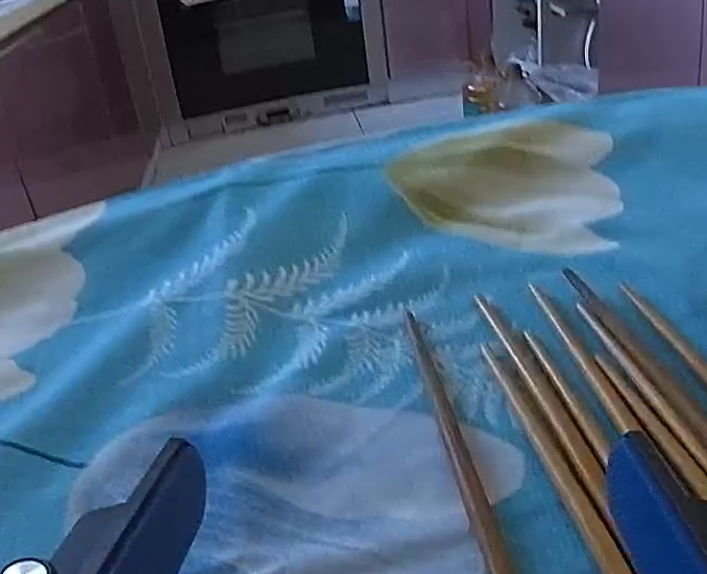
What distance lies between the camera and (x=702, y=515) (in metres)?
0.08

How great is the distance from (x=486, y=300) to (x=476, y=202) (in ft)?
0.26

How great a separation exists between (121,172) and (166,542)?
1.87 meters

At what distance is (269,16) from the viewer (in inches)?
88.64

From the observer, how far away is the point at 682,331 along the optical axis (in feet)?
0.75

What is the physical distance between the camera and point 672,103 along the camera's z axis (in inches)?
14.98

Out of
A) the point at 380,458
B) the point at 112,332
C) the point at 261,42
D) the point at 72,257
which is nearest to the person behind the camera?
the point at 380,458

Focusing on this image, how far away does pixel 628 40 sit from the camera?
4.162 feet

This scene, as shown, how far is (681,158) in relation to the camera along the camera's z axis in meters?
0.34

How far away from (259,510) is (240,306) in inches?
4.11

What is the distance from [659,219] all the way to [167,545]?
0.923 feet

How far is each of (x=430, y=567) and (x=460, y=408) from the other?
2.50 inches

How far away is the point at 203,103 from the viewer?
2.40 meters

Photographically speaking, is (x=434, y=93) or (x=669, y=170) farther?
(x=434, y=93)

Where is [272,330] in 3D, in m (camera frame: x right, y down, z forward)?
(-0.033, 0.018, 0.262)

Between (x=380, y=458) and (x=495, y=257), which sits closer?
(x=380, y=458)

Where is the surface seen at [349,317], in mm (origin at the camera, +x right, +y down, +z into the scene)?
(-2, 12, 264)

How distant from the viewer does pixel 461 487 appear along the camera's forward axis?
0.19 meters

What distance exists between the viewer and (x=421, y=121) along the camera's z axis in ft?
7.61

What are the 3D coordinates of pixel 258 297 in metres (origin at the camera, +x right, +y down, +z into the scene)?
(-0.041, 0.005, 0.277)

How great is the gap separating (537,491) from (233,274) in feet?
0.55

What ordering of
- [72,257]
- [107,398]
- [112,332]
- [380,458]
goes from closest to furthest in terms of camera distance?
[380,458]
[107,398]
[112,332]
[72,257]

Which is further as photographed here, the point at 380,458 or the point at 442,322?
the point at 442,322
